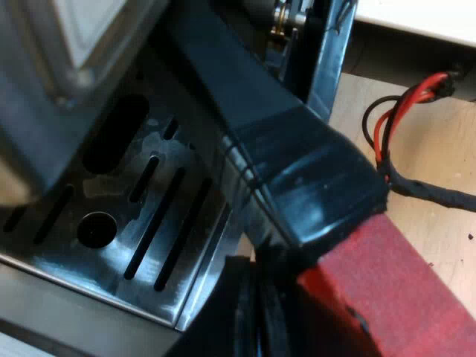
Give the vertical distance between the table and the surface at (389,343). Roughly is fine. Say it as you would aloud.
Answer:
Eight inches
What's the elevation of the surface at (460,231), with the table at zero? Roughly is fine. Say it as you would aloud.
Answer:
Zero inches
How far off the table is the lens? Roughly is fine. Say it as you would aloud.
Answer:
Eleven inches
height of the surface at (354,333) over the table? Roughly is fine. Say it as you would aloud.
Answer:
Eight inches
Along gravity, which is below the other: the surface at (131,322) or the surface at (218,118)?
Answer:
The surface at (131,322)
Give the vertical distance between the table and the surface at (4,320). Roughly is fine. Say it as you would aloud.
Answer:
Two inches
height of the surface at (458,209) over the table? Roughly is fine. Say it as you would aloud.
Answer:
Zero inches
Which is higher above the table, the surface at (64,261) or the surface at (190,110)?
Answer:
The surface at (190,110)
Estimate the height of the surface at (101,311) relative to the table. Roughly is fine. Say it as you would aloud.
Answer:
Two inches
